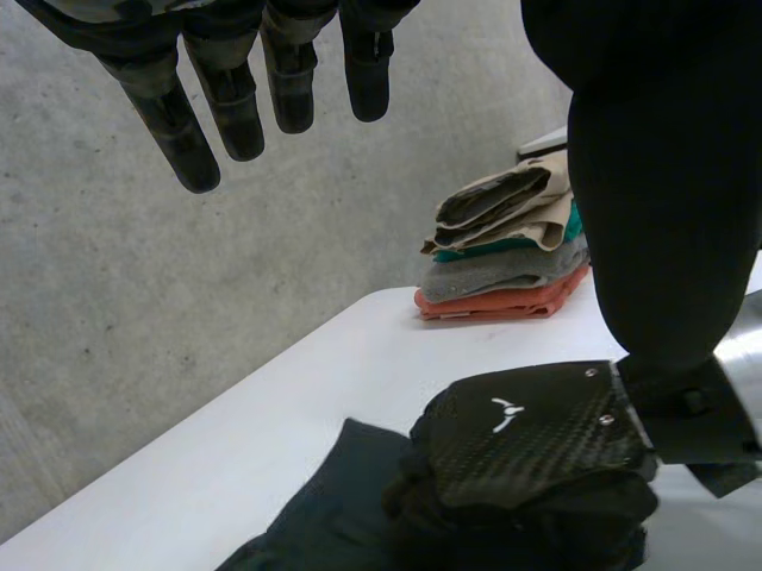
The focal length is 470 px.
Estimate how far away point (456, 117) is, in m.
1.39
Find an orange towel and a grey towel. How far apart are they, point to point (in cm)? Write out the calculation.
Orange towel: at (538, 302), depth: about 60.1 cm
Grey towel: at (522, 268), depth: about 58.2 cm
Difference in the image plane: about 5.1 cm
Depth difference = 60.1 - 58.2 = 1.9 cm
Total distance = sqrt(difference in the image plane^2 + depth difference^2) = sqrt(5.1^2 + 1.9^2) = 5.4 cm
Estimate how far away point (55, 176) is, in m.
0.58
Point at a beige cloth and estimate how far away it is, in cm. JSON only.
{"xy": [525, 201], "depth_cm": 54.8}
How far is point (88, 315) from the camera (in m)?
0.60
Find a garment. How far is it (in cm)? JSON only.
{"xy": [573, 231], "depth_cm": 56.5}
